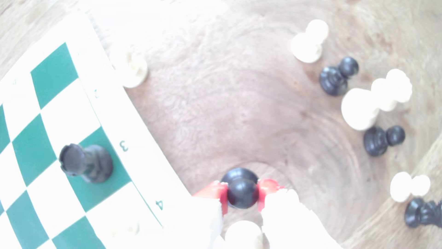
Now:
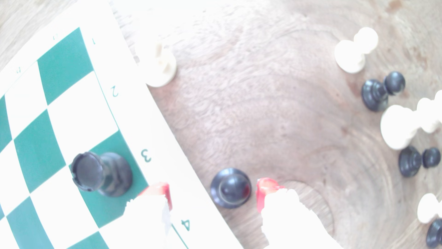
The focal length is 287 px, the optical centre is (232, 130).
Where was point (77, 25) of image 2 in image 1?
[63, 40]
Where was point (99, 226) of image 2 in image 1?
[86, 210]
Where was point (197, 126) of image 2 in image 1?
[166, 118]
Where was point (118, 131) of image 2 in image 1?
[100, 127]
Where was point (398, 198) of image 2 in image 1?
[367, 177]
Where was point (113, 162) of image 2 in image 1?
[95, 152]
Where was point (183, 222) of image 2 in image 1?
[157, 202]
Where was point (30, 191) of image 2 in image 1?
[27, 185]
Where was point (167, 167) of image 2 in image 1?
[142, 155]
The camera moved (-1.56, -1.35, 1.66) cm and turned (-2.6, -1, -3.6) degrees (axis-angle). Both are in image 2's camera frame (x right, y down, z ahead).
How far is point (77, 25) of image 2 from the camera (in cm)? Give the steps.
Same point in image 1: (63, 40)
Lens distortion: too large to triangulate
Estimated depth ≈ 14.2 cm
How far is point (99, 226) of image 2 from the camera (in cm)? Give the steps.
Same point in image 1: (86, 210)
Lens distortion: too large to triangulate
Estimated depth ≈ 12.2 cm
